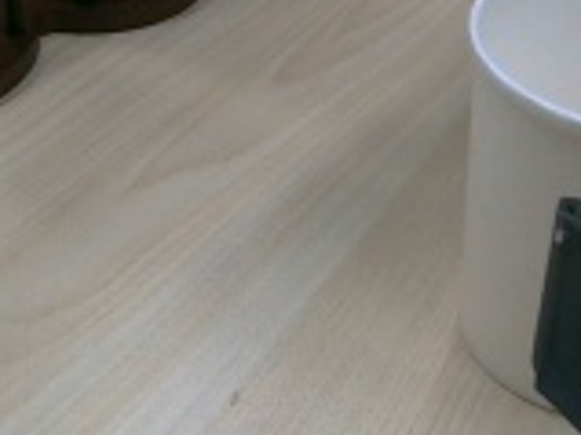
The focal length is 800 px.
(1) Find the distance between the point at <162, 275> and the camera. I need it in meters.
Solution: 0.231
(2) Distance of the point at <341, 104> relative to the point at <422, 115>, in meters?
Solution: 0.029
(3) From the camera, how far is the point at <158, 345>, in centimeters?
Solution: 21.2
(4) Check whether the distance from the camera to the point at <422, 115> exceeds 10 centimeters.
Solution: Yes
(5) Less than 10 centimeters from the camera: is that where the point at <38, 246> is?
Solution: No
